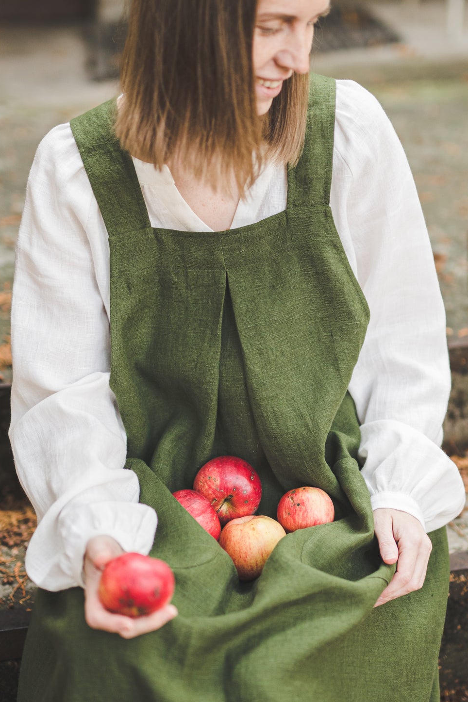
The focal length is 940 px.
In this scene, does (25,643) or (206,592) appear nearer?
(206,592)

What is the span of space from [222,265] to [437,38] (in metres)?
4.35

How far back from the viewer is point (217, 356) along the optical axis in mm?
1691

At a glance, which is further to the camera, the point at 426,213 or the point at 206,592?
the point at 426,213

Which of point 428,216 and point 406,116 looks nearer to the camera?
point 428,216

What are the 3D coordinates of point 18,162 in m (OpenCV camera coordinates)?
(-0.89, -0.78, 3.94)

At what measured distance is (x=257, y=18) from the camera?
1440mm

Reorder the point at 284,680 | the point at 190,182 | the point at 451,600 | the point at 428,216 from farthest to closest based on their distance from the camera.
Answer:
the point at 428,216
the point at 451,600
the point at 190,182
the point at 284,680

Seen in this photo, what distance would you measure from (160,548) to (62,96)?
141 inches

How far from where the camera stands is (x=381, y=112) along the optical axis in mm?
1714

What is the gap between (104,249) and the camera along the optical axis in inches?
65.5

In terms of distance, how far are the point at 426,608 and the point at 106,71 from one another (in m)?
3.98

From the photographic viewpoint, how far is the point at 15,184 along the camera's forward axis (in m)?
3.72

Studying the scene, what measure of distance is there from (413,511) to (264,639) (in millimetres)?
381

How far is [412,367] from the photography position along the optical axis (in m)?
1.81

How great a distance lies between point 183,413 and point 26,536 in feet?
2.38

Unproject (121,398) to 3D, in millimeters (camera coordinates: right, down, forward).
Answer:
(-204, 85, 1705)

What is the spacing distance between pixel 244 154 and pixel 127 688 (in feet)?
2.83

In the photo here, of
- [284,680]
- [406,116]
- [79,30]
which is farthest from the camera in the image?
[79,30]

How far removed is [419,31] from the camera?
5675 mm

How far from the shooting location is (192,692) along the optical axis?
4.62 ft

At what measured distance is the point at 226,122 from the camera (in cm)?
151

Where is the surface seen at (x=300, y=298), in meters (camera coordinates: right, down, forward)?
(0.12, -0.10, 1.73)
